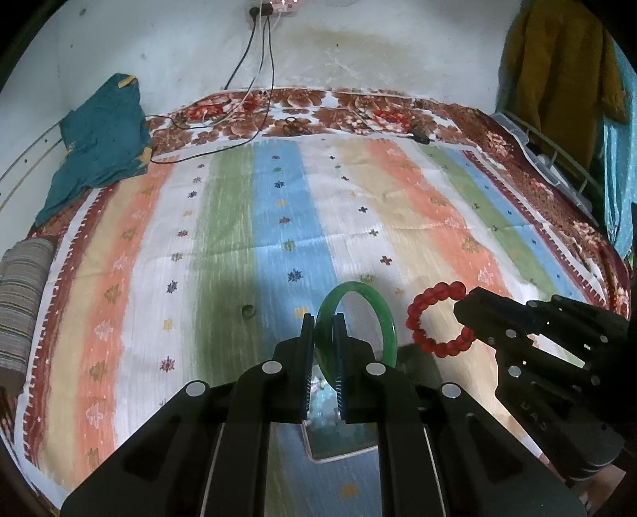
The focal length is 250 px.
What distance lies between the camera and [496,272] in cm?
38.1

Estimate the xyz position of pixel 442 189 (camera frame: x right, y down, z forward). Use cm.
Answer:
(29.3, -17.8, 53.0)

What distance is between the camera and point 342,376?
7.7 cm

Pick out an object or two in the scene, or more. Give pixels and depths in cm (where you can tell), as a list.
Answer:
- striped bedspread (239, 247): 37.6 cm
- green bangle (384, 318)

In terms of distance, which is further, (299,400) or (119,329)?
(119,329)

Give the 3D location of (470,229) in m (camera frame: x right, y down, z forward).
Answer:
(0.313, -0.070, 0.448)

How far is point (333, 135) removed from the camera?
2.181ft

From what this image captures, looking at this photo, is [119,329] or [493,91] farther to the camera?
[493,91]

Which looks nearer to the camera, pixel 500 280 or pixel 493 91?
pixel 500 280

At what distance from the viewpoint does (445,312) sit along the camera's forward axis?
32.2cm

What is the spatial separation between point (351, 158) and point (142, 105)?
2.899 ft

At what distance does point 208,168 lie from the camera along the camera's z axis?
515 mm

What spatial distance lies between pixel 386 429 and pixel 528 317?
12.4 cm

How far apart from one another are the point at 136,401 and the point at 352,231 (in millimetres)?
416

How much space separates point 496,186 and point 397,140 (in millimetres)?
360

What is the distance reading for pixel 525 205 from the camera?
0.572m

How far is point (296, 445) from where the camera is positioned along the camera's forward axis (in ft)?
0.666

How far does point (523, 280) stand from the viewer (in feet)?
1.220
